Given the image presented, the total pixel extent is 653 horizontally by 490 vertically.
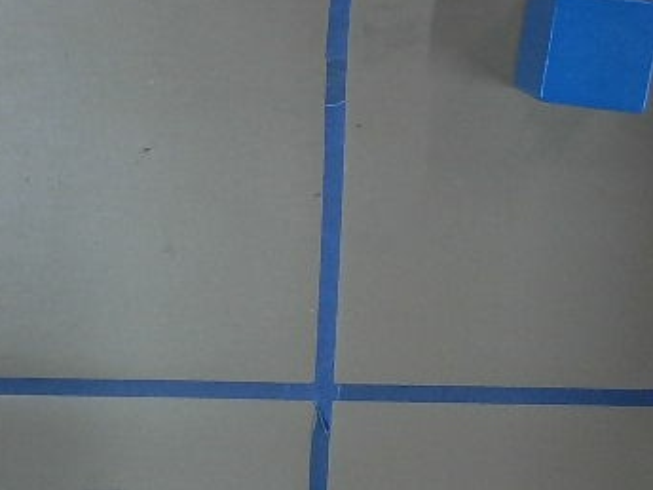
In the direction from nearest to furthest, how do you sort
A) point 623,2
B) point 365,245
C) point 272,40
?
1. point 623,2
2. point 272,40
3. point 365,245

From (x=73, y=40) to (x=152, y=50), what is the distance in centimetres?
3.9

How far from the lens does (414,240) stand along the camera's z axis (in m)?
0.456

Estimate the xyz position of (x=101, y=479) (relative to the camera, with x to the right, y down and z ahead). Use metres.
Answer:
(-0.124, 0.129, 0.494)

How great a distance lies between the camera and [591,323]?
473mm

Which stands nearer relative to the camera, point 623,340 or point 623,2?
point 623,2

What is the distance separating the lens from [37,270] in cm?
45.6

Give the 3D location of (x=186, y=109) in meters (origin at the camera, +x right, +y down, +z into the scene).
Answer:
(-0.069, -0.068, 0.433)

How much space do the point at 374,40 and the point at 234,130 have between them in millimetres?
83

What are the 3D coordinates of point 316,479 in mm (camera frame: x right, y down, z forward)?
(-6, 129, 496)

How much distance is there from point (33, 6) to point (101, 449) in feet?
0.779

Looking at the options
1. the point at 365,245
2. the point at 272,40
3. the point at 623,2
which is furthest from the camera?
the point at 365,245

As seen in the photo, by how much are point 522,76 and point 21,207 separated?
0.259 metres

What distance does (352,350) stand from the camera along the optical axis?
0.474 meters

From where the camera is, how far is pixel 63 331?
18.37 inches

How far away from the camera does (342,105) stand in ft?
1.426

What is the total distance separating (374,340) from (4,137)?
0.710 ft

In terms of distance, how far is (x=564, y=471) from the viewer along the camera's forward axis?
19.63 inches

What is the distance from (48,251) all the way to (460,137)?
0.219 meters

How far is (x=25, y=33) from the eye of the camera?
420 millimetres

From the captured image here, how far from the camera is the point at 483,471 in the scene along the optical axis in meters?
0.497

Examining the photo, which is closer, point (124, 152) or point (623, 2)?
point (623, 2)

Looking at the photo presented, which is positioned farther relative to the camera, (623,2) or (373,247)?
(373,247)
